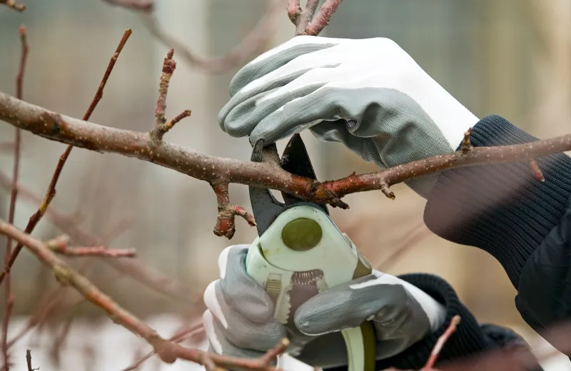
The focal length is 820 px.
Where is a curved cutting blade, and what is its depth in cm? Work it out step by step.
Position in the image: (263, 195)
Edge pixels: (260, 139), (263, 233)
Apparent size = sqrt((263 - 260)^2 + (233 - 139)^2) = 94 px
Physical size: about 6.8 cm
Distance = focal length * physical size / apparent size = 820 * 6.8 / 94 = 59.3 cm
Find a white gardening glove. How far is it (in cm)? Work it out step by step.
Position in the image: (347, 102)
Edge pixels: (231, 83), (475, 121)
Apparent size = sqrt((475 - 231)^2 + (121 - 83)^2) = 247 px
Physical size: about 17.7 cm
Distance = focal length * physical size / apparent size = 820 * 17.7 / 247 = 58.8 cm
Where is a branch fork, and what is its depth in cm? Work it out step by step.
Position in the image: (162, 102)
Edge pixels: (159, 143), (171, 48)
Apparent size = sqrt((171 - 159)^2 + (143 - 48)^2) = 96 px
Physical size: about 5.7 cm
Distance = focal length * physical size / apparent size = 820 * 5.7 / 96 = 48.7 cm
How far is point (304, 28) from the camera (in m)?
0.632
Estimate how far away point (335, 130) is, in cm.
62.6
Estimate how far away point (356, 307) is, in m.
0.598
